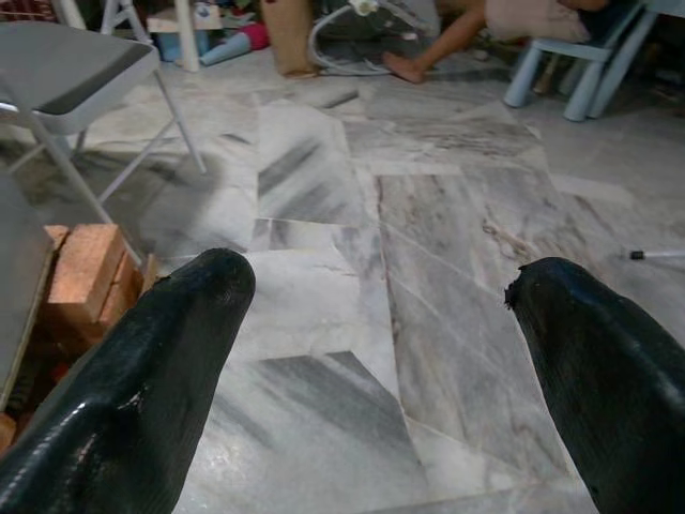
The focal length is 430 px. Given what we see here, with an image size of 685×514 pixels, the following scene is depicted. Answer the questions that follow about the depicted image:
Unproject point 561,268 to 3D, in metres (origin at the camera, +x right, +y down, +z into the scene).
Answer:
(0.043, 0.003, 0.086)

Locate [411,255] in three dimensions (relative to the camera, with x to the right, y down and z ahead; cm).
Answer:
(18.5, 1.3, 118.0)

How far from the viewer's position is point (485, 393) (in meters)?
0.926

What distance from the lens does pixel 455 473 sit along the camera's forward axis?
0.817m

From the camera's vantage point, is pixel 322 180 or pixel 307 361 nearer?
pixel 307 361

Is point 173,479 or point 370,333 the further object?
point 370,333

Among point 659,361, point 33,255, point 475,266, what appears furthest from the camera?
point 475,266

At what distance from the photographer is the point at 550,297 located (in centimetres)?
8.5

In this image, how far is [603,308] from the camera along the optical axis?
7.3cm

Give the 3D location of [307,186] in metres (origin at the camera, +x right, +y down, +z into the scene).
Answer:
(-0.109, -0.197, 1.345)

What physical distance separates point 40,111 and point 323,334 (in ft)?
2.374

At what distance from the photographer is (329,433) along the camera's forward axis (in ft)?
2.789

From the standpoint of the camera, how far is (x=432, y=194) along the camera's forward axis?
136.5cm

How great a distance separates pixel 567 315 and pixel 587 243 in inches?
53.94

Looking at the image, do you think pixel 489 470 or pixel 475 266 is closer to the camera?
pixel 489 470

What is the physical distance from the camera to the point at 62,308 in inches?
30.94

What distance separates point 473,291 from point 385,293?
22.8cm

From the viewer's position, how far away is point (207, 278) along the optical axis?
84mm

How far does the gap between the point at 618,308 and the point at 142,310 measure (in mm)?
78

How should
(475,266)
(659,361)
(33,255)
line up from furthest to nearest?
1. (475,266)
2. (33,255)
3. (659,361)

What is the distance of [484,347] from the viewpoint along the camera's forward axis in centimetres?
100.2

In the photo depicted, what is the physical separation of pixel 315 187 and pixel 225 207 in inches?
10.91

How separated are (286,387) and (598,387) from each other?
34.99 inches
